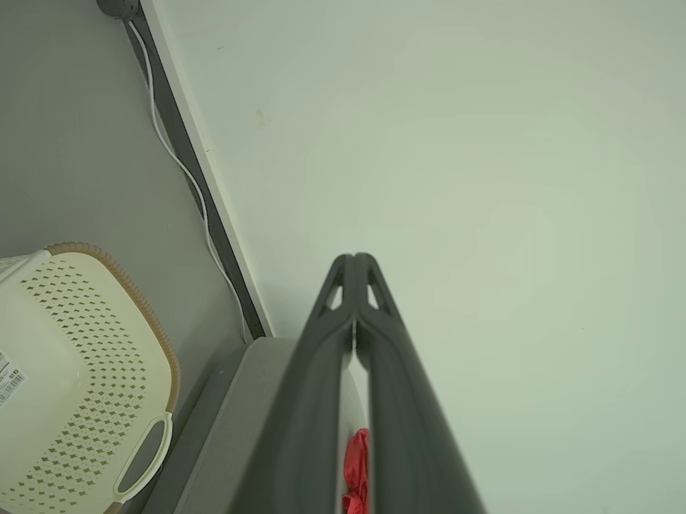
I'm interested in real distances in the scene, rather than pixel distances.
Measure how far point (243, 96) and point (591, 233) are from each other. Approx. 0.624 m
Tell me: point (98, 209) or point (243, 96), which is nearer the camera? Point (98, 209)
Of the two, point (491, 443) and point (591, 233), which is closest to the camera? Point (591, 233)
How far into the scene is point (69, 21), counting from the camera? Approx. 0.421 m
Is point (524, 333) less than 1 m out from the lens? Yes
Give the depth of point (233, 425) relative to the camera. Approx. 0.572 m
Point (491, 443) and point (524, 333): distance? Approx. 0.529 m
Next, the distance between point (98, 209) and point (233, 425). Approx. 0.389 m
